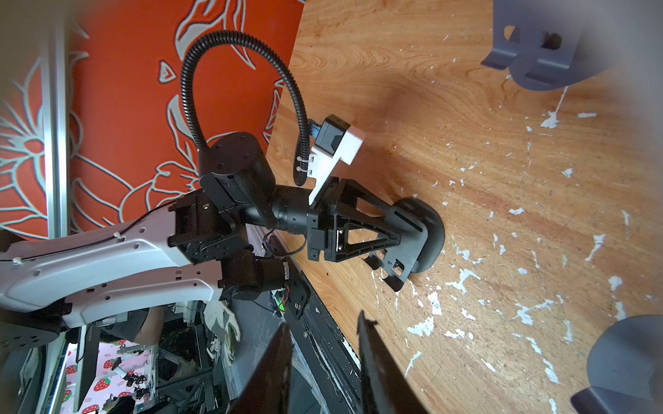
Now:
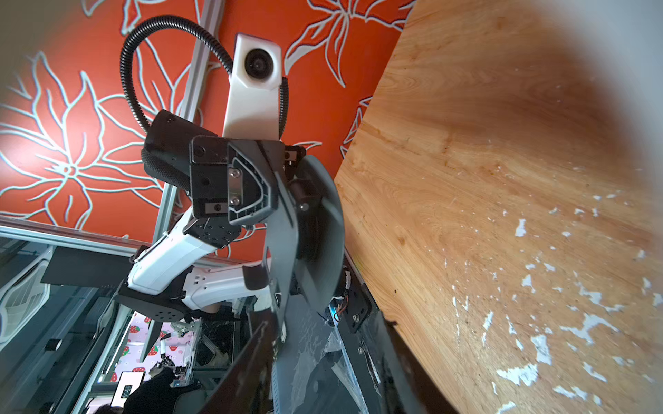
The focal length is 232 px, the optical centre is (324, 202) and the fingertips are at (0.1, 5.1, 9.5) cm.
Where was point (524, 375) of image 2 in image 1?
[425, 327]
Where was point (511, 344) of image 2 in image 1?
[415, 304]
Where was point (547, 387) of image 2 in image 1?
[440, 333]
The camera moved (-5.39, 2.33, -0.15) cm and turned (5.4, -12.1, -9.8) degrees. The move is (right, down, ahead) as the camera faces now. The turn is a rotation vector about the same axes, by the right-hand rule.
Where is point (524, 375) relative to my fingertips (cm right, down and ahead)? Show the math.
In image 1: (425, 327)
Lens distortion: small
With the camera's turn undone = (425, 327) rotated by (-5.4, 12.1, 9.8) degrees = (469, 398)
Disparity in x = 469 - 524 = -55 px
Pixels from centre = 469 - 324 = 145 px
Depth = (focal length · move right - pixels from centre · move ahead) / disparity = (232 · (-5.39) - 145 · (-0.15)) / (-55) = (-1250.48 - (-21.75)) / (-55) = -1228.73 / (-55) = 22.3 cm
Right of the camera ≈ 19.2 cm
Down from the camera ≈ 15.5 cm
From the fingertips = (right, down, depth) - fingertips = (19.2, 15.5, 22.3) - (0.1, 5.1, 9.5) = (19.1, 10.4, 12.8) cm
Between the fingers? no
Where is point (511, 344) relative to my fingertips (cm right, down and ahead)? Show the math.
In image 1: (415, 304)
Lens distortion: small
With the camera's turn undone = (415, 304) rotated by (-5.4, 12.1, 9.8) degrees = (459, 366)
Disparity in x = 459 - 511 = -52 px
Pixels from centre = 459 - 324 = 135 px
Depth = (focal length · move right - pixels from centre · move ahead) / disparity = (232 · (-5.39) - 135 · (-0.15)) / (-52) = (-1250.48 - (-20.25)) / (-52) = -1230.23 / (-52) = 23.7 cm
Right of the camera ≈ 19.1 cm
Down from the camera ≈ 13.6 cm
From the fingertips = (right, down, depth) - fingertips = (19.1, 13.6, 23.7) - (0.1, 5.1, 9.5) = (19.0, 8.5, 14.2) cm
Between the fingers? no
